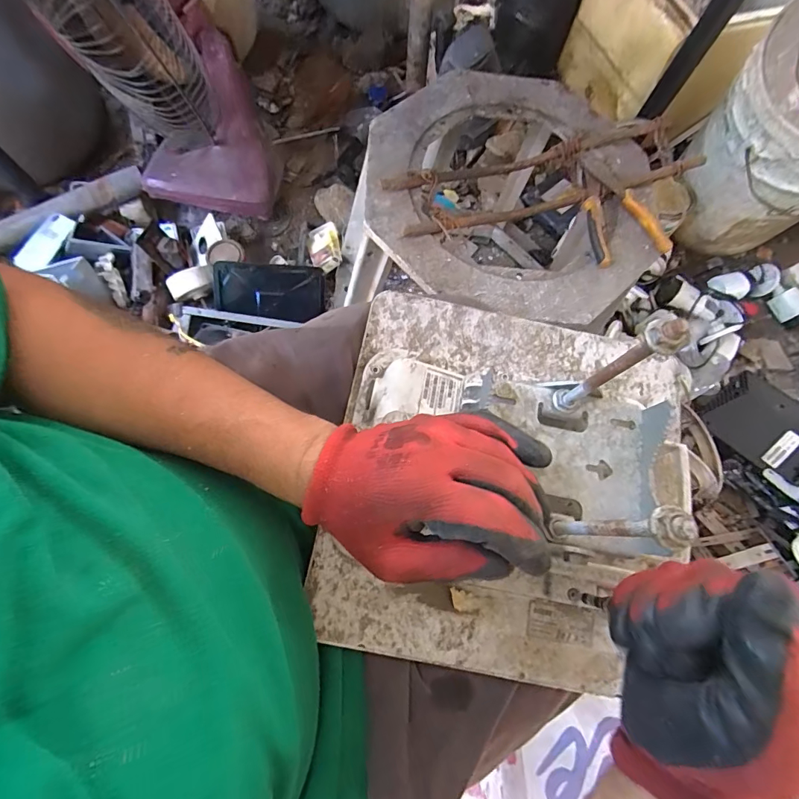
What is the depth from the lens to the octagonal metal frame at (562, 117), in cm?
56.3
